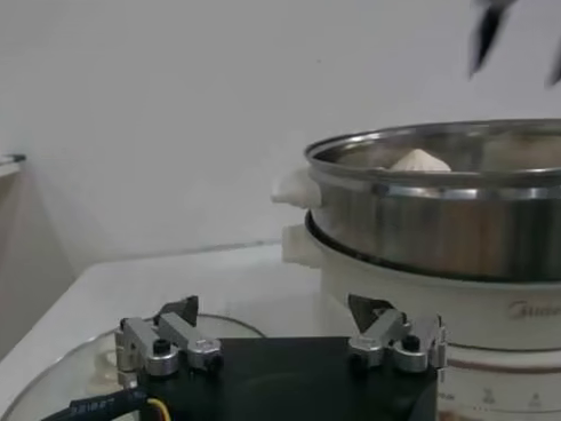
Depth of the steamer seen at (480,219) from the viewer? Answer in a sentence. The steamer seen at (480,219) is at a depth of 24.5 centimetres.
Compute the norm of the vector from the steamer seen at (480,219) to the point at (1,181). Answer in a sentence. Measured in 3D, the distance from the steamer seen at (480,219) to the point at (1,181) is 77.4 centimetres.
Is the point at (383,121) nearer to the point the photo was taken from than the point at (528,204)? Answer yes or no. no
Camera-to-point at (467,232) range? Answer in a sentence. From the lens, the point at (467,232) is about 25.0 centimetres away.
How far back from the lens is the point at (1,181)? Answer in a sentence. From the viewpoint of this photo, the point at (1,181) is 66.3 centimetres away.
How far from the camera would you say the point at (258,193) is? Answer in a sentence. The point at (258,193) appears at a camera distance of 70.7 centimetres.
How far does the point at (57,285) lie from the point of view of this shot? Answer in a sentence. The point at (57,285) has a depth from the camera of 73.0 centimetres.
What depth would a depth sensor at the camera report for the point at (447,323)? Answer in a sentence. Looking through the camera, the point at (447,323) is about 28.1 centimetres away.
